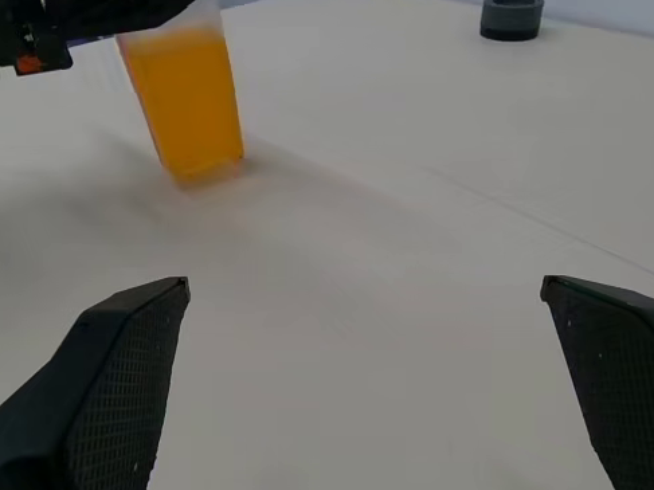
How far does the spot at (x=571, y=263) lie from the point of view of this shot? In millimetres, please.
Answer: 277 millimeters
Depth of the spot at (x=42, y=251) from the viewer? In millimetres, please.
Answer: 309 millimeters
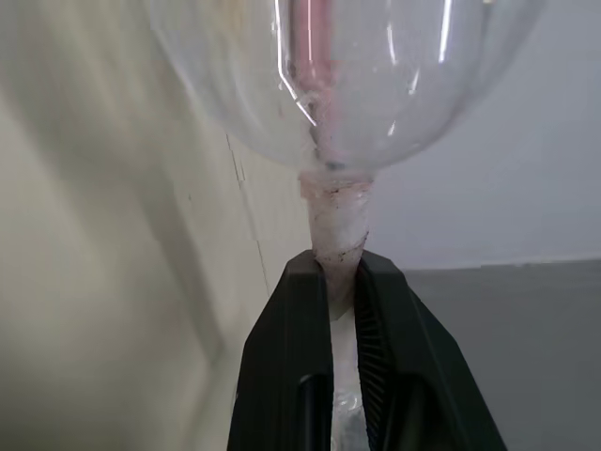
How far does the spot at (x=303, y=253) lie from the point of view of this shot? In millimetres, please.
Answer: 86 millimeters
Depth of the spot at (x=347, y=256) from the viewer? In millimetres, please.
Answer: 81 millimeters
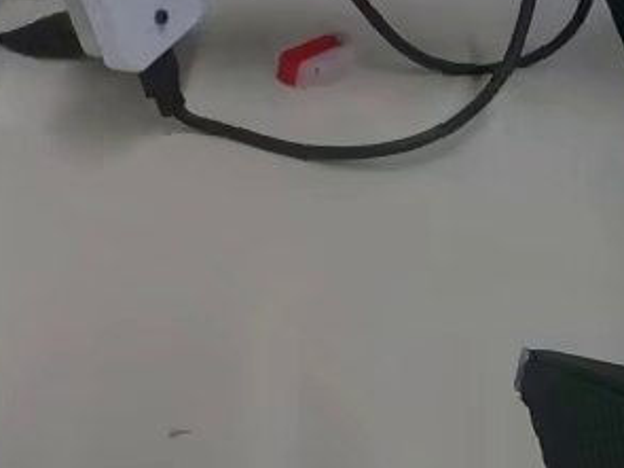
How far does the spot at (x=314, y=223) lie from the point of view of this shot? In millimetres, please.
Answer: 301 millimeters
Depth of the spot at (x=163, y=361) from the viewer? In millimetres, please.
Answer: 243 millimeters
